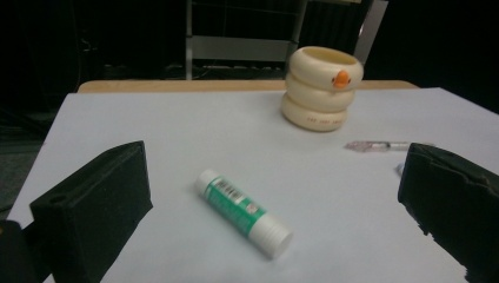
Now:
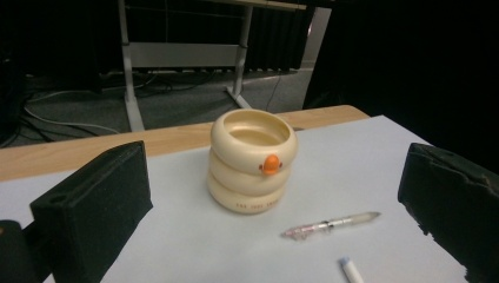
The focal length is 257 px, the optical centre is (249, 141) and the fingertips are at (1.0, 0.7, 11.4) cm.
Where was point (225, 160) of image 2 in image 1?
[301, 78]
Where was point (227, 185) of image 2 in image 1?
[301, 102]
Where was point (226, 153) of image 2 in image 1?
[304, 71]
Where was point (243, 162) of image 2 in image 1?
[318, 76]
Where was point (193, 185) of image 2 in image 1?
[267, 112]
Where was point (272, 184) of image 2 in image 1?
[340, 101]
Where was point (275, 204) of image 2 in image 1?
[338, 128]
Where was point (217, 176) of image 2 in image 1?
[292, 95]
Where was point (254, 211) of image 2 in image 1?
[321, 129]
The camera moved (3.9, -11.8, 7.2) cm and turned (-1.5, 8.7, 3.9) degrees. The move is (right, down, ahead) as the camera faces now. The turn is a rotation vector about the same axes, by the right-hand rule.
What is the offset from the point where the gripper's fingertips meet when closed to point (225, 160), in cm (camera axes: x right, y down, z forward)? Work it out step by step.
Same point in image 1: (301, 78)
Lens distortion: small
With the camera's turn undone = (301, 78) rotated by (1.5, -8.7, -3.9) degrees = (257, 70)
Shift in y = 70 − 160 = -90 px
Pixels from centre = 70 − 141 = -71 px
Depth = (focal length × move down − pixels from centre × move ahead) ÷ shift = (257 × (-11.8) − (-71) × 7.2) ÷ (-90) = (-3032.6 − (-511.2)) ÷ (-90) = -2521.4 ÷ (-90) = 28.0 cm
Right of the camera = (x − centre x) × depth ÷ focal length = (225 − 249) × 28.0 ÷ 257 = -2.6 cm
Down from the camera = (y − centre y) × depth ÷ focal length = (160 − 141) × 28.0 ÷ 257 = 2.1 cm
From the fingertips = (right, down, depth) − fingertips = (-2.6, 2.1, 28.0) − (1.0, 0.7, 11.4) = (-3.6, 1.4, 16.6) cm
Between the fingers? no
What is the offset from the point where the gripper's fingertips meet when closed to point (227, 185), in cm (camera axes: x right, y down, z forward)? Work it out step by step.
Same point in image 1: (301, 102)
Lens distortion: small
With the camera's turn undone = (301, 102) rotated by (1.5, -8.7, -3.9) degrees = (259, 94)
Shift in y = 94 − 185 = -91 px
Pixels from centre = 94 − 141 = -47 px
Depth = (focal length × move down − pixels from centre × move ahead) ÷ shift = (257 × (-11.8) − (-47) × 7.2) ÷ (-91) = (-3032.6 − (-338.4)) ÷ (-91) = -2694.2 ÷ (-91) = 29.6 cm
Right of the camera = (x − centre x) × depth ÷ focal length = (227 − 249) × 29.6 ÷ 257 = -2.5 cm
Down from the camera = (y − centre y) × depth ÷ focal length = (185 − 141) × 29.6 ÷ 257 = 5.1 cm
From the fingertips = (right, down, depth) − fingertips = (-2.5, 5.1, 29.6) − (1.0, 0.7, 11.4) = (-3.5, 4.4, 18.2) cm
Between the fingers? no
